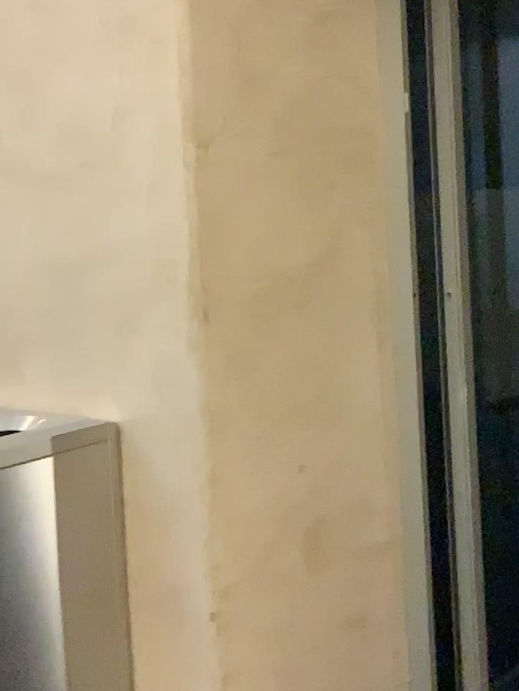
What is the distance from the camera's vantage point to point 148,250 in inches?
107

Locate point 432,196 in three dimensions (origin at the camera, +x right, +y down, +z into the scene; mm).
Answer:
(456, -395, 3026)

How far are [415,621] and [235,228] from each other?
1162 millimetres

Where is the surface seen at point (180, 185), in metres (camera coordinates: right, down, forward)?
(-0.18, -0.36, 2.62)

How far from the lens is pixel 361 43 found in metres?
2.91

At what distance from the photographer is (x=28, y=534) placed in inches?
107

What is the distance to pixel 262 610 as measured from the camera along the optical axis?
287 centimetres

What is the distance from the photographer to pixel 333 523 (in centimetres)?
298

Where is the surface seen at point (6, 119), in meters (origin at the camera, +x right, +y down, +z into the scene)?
(-0.66, -0.59, 3.02)

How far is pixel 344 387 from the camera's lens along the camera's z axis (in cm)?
297

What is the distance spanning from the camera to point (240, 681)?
2.85 meters

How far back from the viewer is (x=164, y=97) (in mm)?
2614

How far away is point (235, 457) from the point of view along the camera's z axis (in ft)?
9.16
